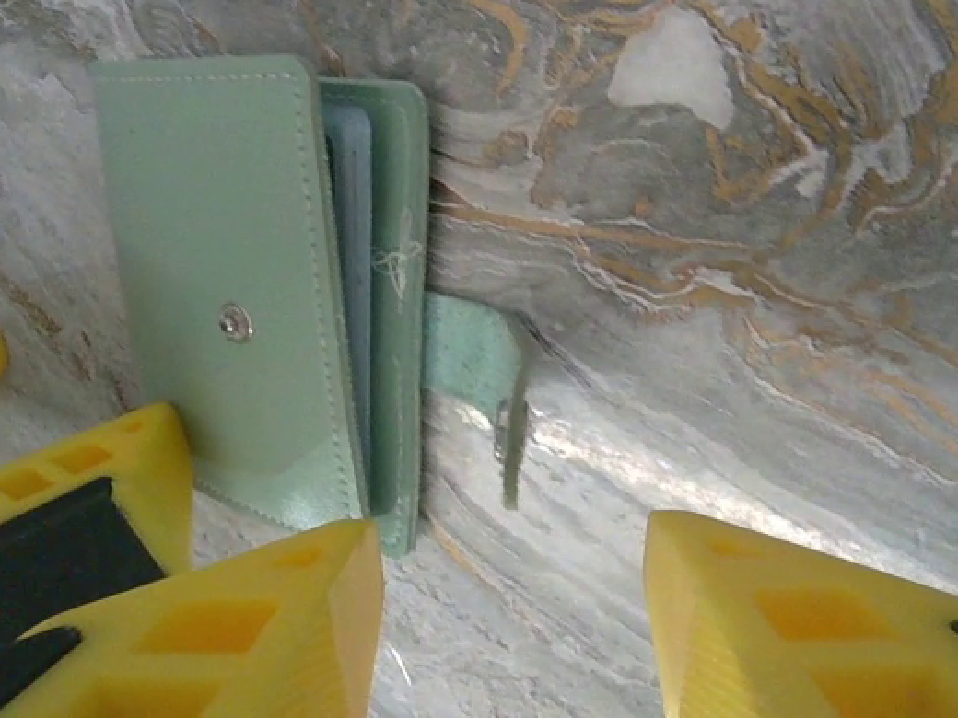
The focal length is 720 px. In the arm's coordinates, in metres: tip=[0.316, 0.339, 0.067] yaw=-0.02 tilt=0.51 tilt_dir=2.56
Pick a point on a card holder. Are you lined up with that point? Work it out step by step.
Card holder: at (216, 258)
Where the gripper would land: (623, 416)
Offset right in the image ~ -0.082 m
Offset up in the image ~ 0.029 m
Image right, in the arm's axes = (cos(yaw), sin(yaw)) = (cos(-0.02), sin(-0.02)) = (1.000, -0.020)
Image up, in the arm's axes = (-sin(yaw), cos(yaw)) = (0.020, 1.000)
Move = offset right * image right + offset up * image up = -0.082 * (1.000, -0.020) + 0.029 * (0.020, 1.000) = (-0.081, 0.031) m
Target = tip + move = (0.316, 0.339) + (-0.081, 0.031) = (0.235, 0.370) m
Distance to move = sqrt((-0.081)**2 + 0.031**2) = 0.087 m
Lined up (within 0.02 m)? 0.087 >= 0.02, so no
